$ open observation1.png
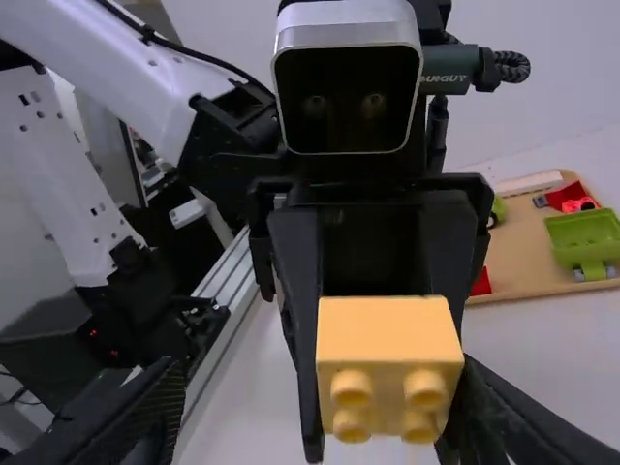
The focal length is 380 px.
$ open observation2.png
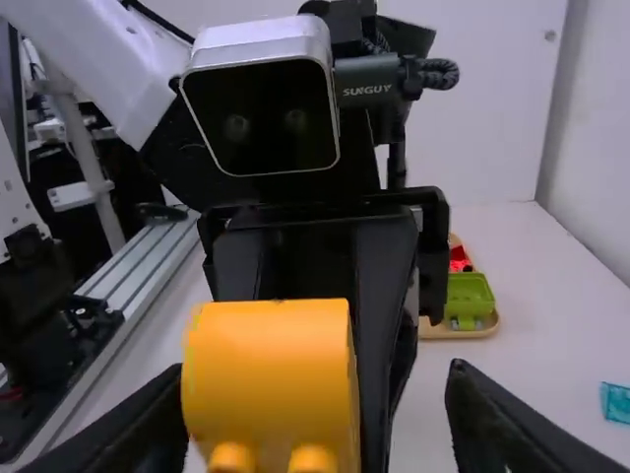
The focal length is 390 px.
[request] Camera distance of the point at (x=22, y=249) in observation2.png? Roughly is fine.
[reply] 33 cm
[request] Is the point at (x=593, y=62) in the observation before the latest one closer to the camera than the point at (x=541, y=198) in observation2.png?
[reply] yes
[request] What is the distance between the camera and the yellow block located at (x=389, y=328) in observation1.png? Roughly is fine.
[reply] 9 cm
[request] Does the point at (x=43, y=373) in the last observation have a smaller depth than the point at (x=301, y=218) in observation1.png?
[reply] no
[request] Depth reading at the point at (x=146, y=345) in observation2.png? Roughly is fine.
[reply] 51 cm
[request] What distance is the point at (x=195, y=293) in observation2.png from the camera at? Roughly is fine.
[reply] 60 cm
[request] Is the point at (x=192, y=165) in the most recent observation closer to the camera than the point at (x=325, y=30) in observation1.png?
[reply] no
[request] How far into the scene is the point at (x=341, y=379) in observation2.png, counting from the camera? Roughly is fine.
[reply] 7 cm
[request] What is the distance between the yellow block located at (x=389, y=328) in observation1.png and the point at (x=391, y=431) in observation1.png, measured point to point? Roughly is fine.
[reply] 3 cm
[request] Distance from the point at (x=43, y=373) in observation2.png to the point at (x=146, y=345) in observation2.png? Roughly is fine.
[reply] 13 cm
